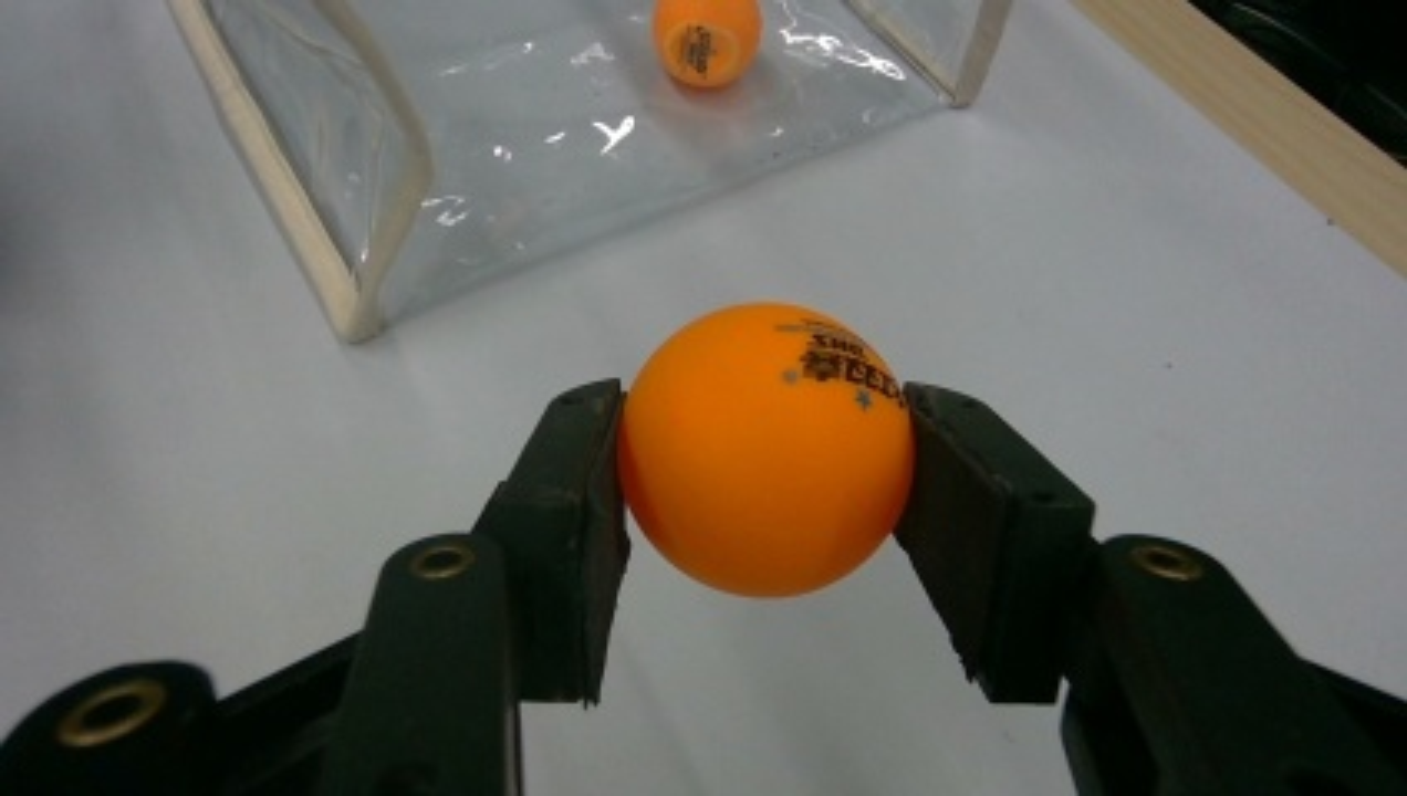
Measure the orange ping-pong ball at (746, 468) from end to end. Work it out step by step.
True size ≈ 3.5 cm
Endpoints: (662, 553), (869, 346)
Apparent size = √((869 − 662)² + (553 − 346)²) = 293 px
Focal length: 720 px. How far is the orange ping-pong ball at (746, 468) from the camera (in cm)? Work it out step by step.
Distance from the camera = focal length × true size ÷ apparent size = 720 × 3.5 ÷ 293 = 8.6 cm
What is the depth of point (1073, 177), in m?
0.27
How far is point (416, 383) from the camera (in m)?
0.21
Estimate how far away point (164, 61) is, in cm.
26.0
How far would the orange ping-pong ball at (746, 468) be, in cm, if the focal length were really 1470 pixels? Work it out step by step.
Distance from the camera = focal length × true size ÷ apparent size = 1470 × 3.5 ÷ 293 = 17.6 cm
